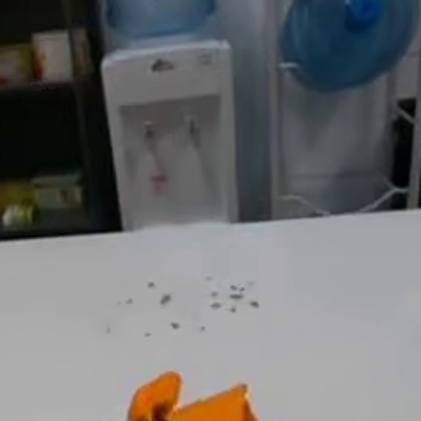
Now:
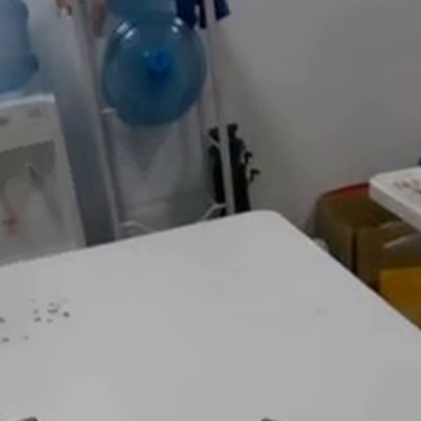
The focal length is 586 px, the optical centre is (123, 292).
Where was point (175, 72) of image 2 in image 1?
[379, 25]
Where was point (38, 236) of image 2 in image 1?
[187, 198]
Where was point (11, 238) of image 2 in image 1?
[158, 197]
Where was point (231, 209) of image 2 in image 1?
[414, 196]
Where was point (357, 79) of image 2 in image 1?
out of view
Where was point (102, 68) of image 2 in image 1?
[288, 16]
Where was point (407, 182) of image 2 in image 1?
out of view
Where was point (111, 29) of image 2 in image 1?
out of view
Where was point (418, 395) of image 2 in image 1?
out of view
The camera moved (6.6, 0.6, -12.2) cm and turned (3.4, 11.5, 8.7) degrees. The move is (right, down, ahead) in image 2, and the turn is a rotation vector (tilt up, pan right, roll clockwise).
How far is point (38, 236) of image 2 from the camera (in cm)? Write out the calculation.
In image 1: (187, 198)
Lens distortion: small
With the camera's turn undone = (187, 198) rotated by (-3.4, -11.5, -8.7) degrees = (57, 234)
Parallax in x = 57 - 38 = 19 px
Pixels from centre = 57 - 123 = -66 px
Depth = (focal length × move right - pixels from centre × move ahead) / parallax = (586 × 6.6 - (-66) × (-12.2)) / 19 = (3867.6 - 805.2) / 19 = 3062.4 / 19 = 161.2 cm
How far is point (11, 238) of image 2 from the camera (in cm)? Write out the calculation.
In image 1: (158, 197)
Lens distortion: small
With the camera's turn undone = (158, 197) rotated by (-3.4, -11.5, -8.7) degrees = (28, 236)
Parallax in x = 28 - 11 = 17 px
Pixels from centre = 28 - 123 = -95 px
Depth = (focal length × move right - pixels from centre × move ahead) / parallax = (586 × 6.6 - (-95) × (-12.2)) / 17 = (3867.6 - 1159) / 17 = 2708.6 / 17 = 159.3 cm
